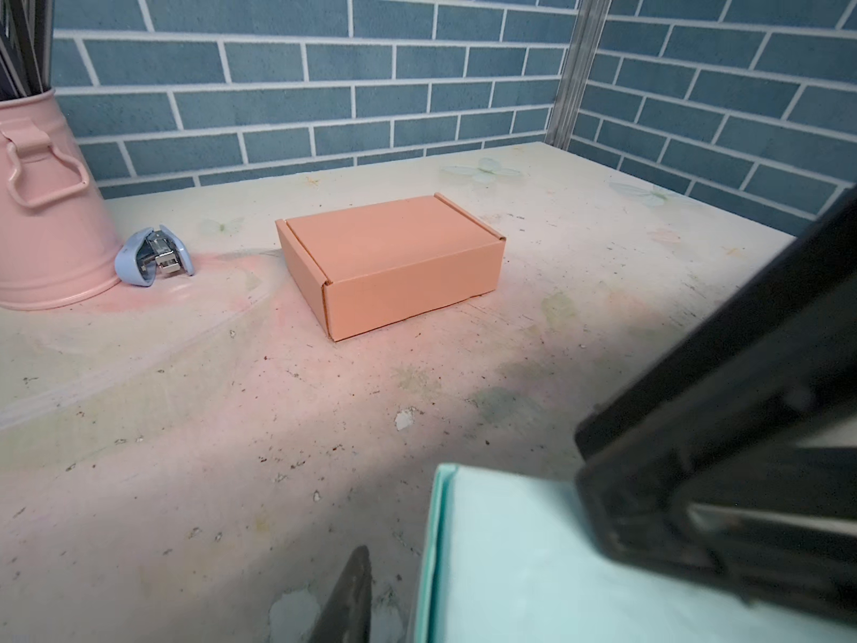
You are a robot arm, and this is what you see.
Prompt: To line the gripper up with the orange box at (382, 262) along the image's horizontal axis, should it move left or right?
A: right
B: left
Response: B

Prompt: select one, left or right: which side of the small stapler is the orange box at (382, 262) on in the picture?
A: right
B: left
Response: A

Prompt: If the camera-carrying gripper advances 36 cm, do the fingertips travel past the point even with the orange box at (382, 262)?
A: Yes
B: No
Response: A

